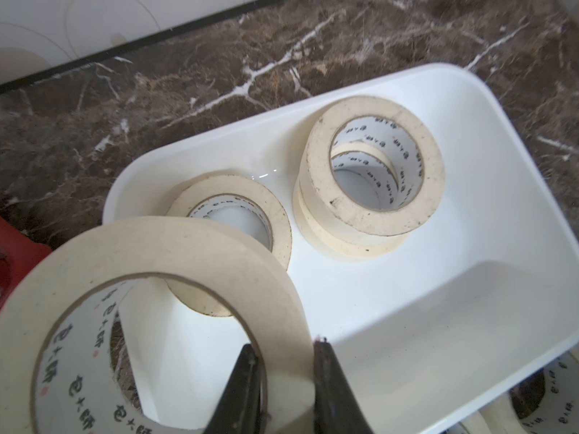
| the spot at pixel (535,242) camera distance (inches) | 9.1 |
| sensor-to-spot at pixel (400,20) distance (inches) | 13.2 |
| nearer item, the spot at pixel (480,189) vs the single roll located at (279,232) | single roll located at (279,232) |
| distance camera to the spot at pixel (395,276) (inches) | 10.2 |
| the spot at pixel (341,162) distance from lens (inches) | 10.2 |
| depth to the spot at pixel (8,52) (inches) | 10.3 |
